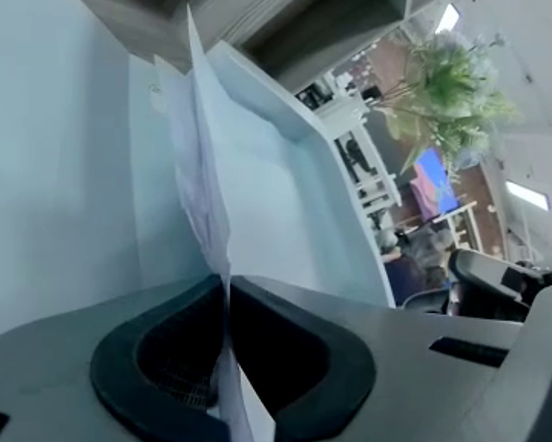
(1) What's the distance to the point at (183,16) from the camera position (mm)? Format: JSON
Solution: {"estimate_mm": 184}
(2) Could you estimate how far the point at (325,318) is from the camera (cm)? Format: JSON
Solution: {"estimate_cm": 8.2}
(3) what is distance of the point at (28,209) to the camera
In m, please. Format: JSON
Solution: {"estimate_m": 0.064}
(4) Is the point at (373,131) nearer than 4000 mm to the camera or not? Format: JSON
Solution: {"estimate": true}
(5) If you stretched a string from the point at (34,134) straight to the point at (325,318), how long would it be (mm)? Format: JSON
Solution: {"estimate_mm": 146}
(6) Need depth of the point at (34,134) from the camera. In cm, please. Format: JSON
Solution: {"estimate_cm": 6.6}
